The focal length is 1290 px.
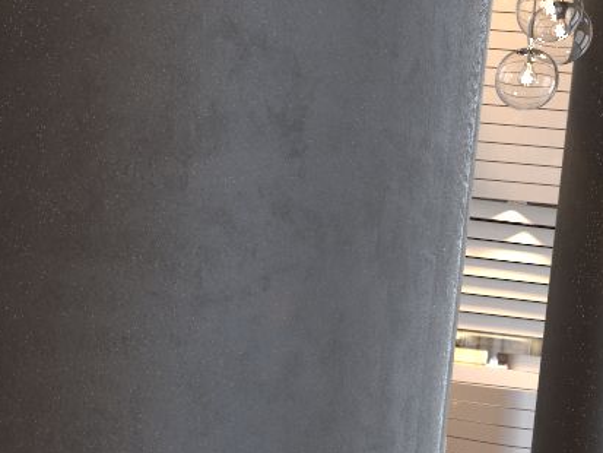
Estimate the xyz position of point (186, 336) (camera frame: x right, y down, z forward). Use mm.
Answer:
(-40, 39, 448)

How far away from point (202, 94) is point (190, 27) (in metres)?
0.02

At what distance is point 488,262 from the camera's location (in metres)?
13.3

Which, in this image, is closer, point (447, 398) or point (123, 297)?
point (123, 297)

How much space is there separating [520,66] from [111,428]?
3.25 m

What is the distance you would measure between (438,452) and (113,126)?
22cm

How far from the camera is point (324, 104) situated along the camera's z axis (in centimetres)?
48

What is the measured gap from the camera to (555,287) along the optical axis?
15.8 feet

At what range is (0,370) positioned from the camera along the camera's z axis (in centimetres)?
43

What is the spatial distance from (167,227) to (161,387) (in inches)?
2.2

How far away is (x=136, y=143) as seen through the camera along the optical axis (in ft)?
1.45

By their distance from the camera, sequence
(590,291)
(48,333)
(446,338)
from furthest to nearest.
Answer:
(590,291) > (446,338) > (48,333)

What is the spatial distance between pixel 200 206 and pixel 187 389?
0.21 feet

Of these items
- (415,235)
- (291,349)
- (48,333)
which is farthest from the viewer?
(415,235)

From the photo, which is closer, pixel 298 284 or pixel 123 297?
pixel 123 297

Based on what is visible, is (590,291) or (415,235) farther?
(590,291)

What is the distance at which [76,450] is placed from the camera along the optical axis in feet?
1.42

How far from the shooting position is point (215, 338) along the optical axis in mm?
451

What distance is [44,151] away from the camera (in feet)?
1.43

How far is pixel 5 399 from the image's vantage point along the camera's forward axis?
43 cm

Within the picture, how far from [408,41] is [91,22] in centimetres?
13

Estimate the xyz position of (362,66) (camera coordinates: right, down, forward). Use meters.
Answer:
(0.02, -0.06, 0.49)

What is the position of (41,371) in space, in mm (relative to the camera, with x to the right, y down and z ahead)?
(-89, 49, 431)
